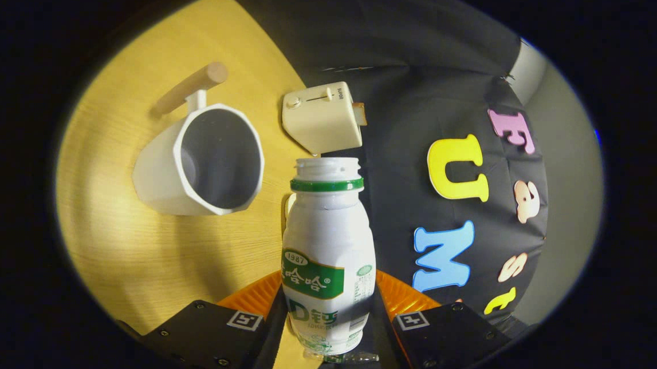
What's the distance from my viewpoint to the spot at pixel <244, 166> (inches)? Number only.
Answer:
6.0
Tell me the distance from the camera to the cream toaster near <323, 120>. I need it in inches. Number only.
Answer:
15.2
By how much does the camera's distance to the spot at pixel <396, 76> exceed its distance to the white faceted cup near <204, 161> (inches)? Number only.
Answer:
26.3
Of the small white plastic bottle near <327, 253> and the spot at pixel <200, 176>, which has the smaller depth?
Answer:
small white plastic bottle near <327, 253>
Distance to the spot at pixel <308, 94> exceeds distance to the spot at pixel <313, 219> by how much (inches)? Number only.
Answer:
12.2
What's the depth to the spot at pixel <368, 99> (inches)? Number only.
Answer:
32.7
Along the viewing direction, how far away is the spot at pixel <337, 167> (inches)? Number only.
Answer:
3.5
dist the cream toaster near <323, 120> to the small white plastic bottle near <327, 253> (inches)? Number only.
Answer:
14.2
